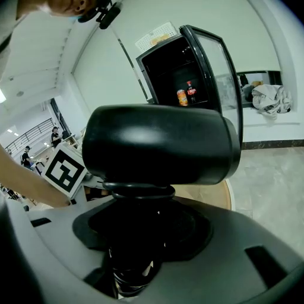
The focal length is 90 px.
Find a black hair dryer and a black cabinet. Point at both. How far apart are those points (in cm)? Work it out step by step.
Black hair dryer: pixel (157, 145), depth ≈ 6.2 cm
Black cabinet: pixel (192, 71), depth ≈ 45.1 cm
Offset across the image ≈ 62.3 cm
Depth offset = 45.1 - 6.2 = 38.9 cm
Distance = sqrt(offset across the image^2 + depth offset^2) = sqrt(62.3^2 + 38.9^2) = 73.4 cm
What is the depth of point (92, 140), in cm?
6.7
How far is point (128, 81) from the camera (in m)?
1.172
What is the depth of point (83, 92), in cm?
186.8
